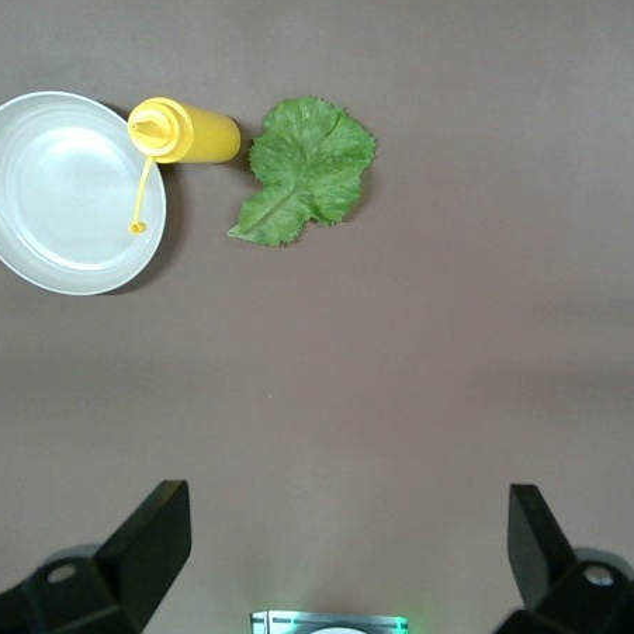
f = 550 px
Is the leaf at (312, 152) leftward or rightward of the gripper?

To grasp the leaf at (312, 152), the jaws have to slide left.

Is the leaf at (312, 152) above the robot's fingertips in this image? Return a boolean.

True.

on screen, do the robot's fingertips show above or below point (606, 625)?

The robot's fingertips appear above point (606, 625) in the photo.

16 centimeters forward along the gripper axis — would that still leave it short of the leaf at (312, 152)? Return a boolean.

True

